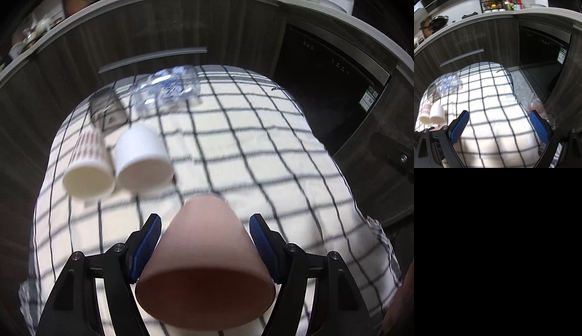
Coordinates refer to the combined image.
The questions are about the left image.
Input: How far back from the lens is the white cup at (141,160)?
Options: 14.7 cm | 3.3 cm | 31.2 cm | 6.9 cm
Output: 14.7 cm
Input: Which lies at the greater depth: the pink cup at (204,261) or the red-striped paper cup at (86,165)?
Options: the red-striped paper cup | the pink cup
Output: the red-striped paper cup
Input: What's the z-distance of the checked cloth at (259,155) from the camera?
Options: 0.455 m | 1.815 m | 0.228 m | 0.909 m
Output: 0.228 m
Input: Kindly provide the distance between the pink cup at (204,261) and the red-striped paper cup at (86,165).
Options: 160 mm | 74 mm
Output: 160 mm
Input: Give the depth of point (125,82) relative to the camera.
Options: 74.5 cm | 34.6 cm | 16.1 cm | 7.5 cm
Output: 34.6 cm
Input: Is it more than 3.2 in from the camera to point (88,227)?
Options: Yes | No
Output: Yes
